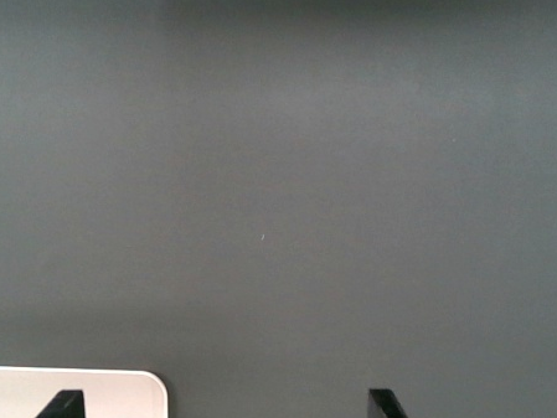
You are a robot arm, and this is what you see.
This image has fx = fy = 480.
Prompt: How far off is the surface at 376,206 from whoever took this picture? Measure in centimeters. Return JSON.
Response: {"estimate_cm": 58.5}

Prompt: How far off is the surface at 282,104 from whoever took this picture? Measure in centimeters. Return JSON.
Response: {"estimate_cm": 57.1}

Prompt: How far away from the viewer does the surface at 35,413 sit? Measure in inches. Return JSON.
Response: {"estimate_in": 23.3}

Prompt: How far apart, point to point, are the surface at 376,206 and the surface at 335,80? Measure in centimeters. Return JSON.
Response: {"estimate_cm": 15.7}

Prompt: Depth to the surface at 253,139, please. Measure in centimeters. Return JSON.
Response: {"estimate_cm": 57.3}

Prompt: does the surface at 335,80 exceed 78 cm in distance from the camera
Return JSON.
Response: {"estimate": false}

